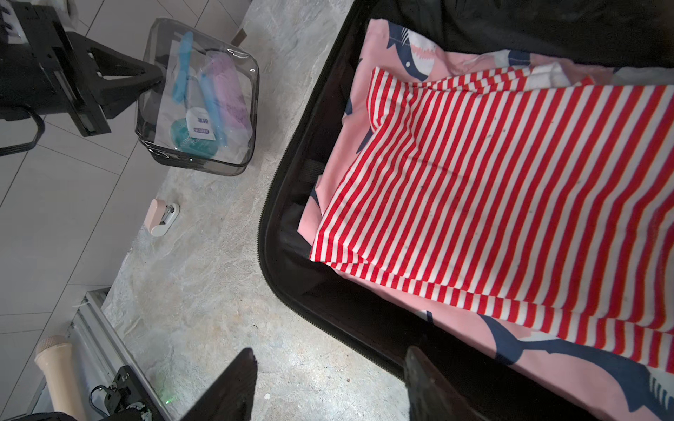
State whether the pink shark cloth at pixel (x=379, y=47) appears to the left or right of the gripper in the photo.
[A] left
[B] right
B

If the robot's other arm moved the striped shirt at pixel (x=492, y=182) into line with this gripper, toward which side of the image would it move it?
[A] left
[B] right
A

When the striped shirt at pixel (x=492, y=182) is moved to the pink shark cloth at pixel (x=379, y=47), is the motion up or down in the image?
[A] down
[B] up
B

